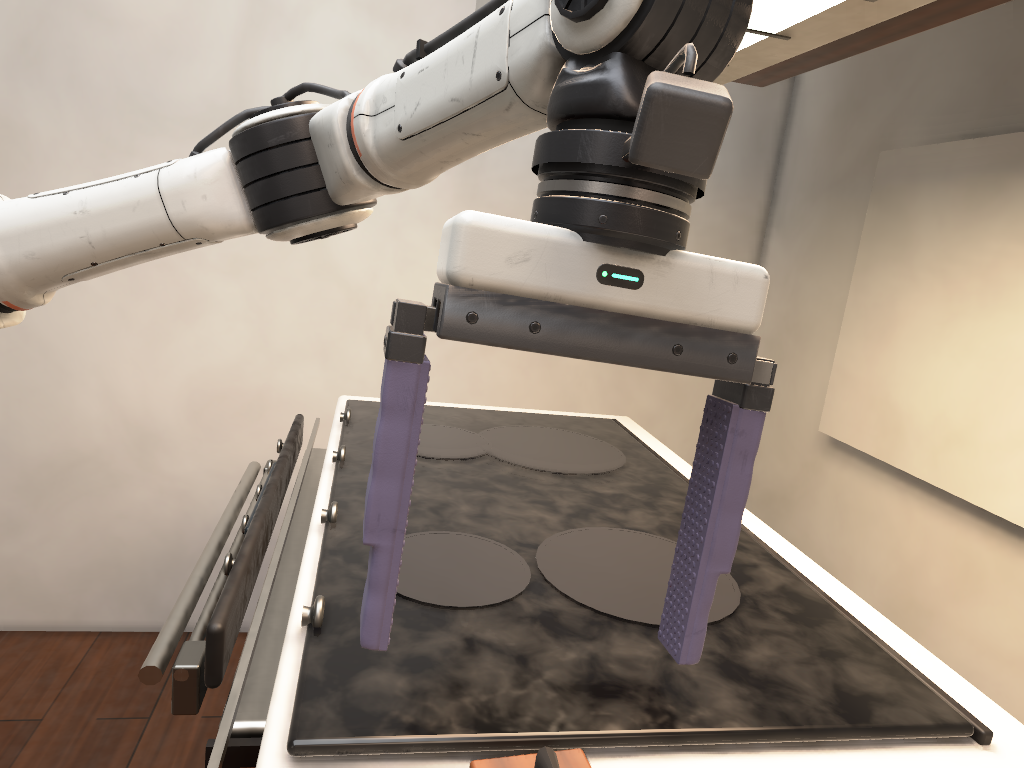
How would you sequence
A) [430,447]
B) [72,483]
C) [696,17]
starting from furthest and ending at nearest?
[72,483]
[430,447]
[696,17]

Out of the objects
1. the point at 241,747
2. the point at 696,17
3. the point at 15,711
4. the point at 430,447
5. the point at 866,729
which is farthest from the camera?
the point at 15,711

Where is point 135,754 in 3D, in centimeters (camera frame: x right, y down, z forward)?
(-87.1, 85.7, 161.1)

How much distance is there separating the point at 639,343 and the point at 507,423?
1.088m

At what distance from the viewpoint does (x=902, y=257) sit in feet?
4.871

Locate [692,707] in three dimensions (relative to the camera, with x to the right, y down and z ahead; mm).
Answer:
(146, 262, 563)

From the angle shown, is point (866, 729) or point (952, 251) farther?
point (952, 251)

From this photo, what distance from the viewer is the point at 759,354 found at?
2122mm

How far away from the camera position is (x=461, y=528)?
84.7 cm

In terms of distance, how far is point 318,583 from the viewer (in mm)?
681

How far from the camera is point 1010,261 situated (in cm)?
123.2

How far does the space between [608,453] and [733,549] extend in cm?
92.8

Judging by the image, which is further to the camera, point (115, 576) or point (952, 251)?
point (115, 576)

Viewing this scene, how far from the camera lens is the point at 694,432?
225.5 cm

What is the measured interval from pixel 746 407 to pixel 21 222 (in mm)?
461

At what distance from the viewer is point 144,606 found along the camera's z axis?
2048mm

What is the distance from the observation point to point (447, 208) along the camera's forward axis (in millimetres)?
1954

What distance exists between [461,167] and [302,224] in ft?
5.087

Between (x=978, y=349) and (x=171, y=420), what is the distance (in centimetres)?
193.4

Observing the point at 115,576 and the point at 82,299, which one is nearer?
the point at 82,299

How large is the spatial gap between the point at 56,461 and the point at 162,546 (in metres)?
0.367

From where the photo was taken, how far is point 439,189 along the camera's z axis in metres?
1.938

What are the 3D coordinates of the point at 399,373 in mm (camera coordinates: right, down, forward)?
(-43, -4, 264)
